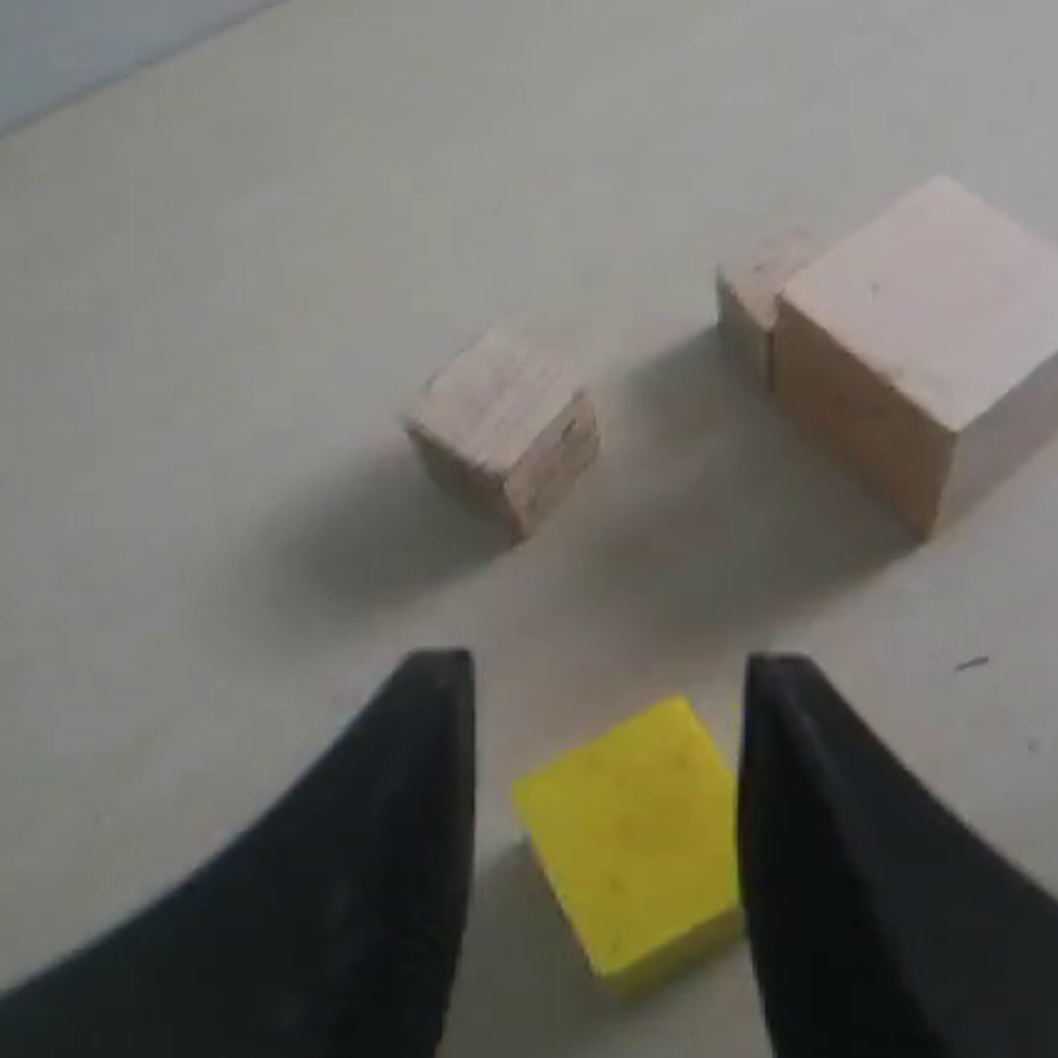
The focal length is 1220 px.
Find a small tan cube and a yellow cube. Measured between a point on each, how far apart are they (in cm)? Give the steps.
Small tan cube: pixel (940, 341), depth ≈ 39.9 cm
Yellow cube: pixel (629, 813), depth ≈ 34.8 cm
Gap across the image ≈ 17.1 cm
Depth gap = 39.9 - 34.8 = 5.1 cm
Total distance = sqrt(gap across the image^2 + depth gap^2) = sqrt(17.1^2 + 5.1^2) = 17.8 cm
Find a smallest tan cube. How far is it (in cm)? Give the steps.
Pixel: (502, 428)
Opposite edges: (440, 375), (572, 481)
Size in the image = sqrt((572 - 440)^2 + (481 - 375)^2) = 169 px
Real size ≈ 6.4 cm
Depth = focal length * real size / size in the image = 1220 * 6.4 / 169 = 46.2 cm
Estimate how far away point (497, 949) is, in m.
0.39
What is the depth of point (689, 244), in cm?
52.8
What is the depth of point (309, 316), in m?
0.53
